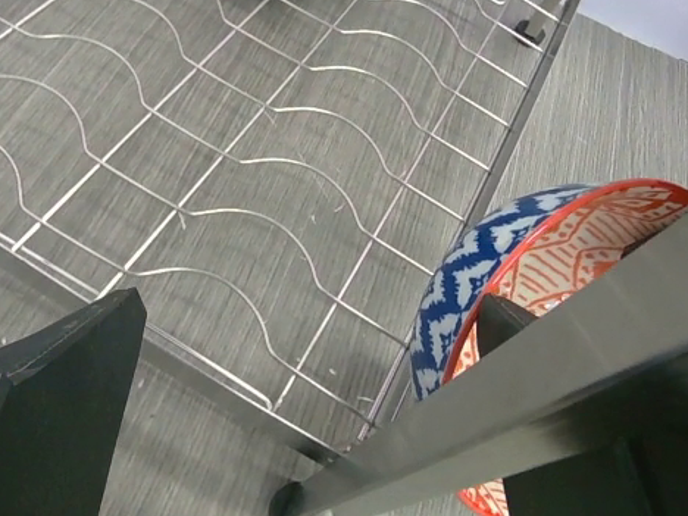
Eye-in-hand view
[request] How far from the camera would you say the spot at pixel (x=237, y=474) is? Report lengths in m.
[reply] Estimated at 0.256 m.
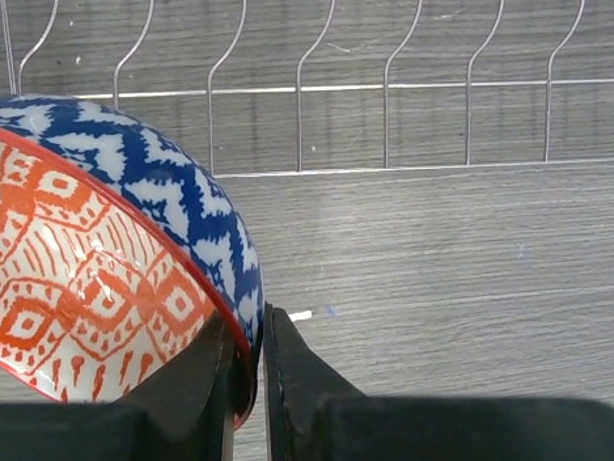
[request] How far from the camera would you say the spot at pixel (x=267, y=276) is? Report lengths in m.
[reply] Estimated at 0.272 m.
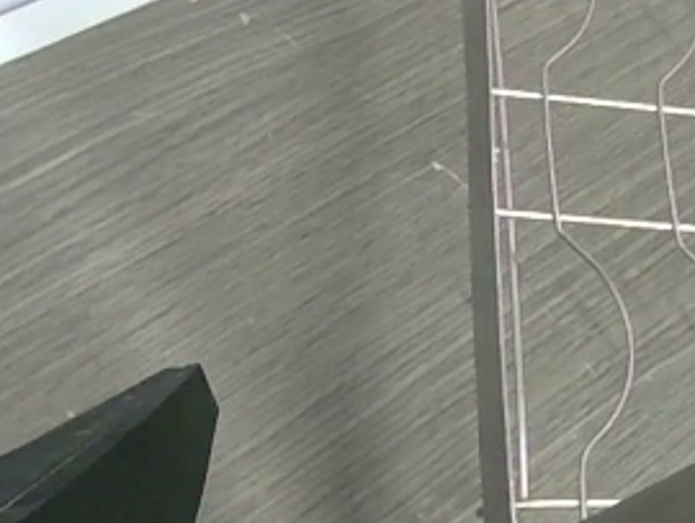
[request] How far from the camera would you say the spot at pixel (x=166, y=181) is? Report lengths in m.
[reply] Estimated at 0.332 m.
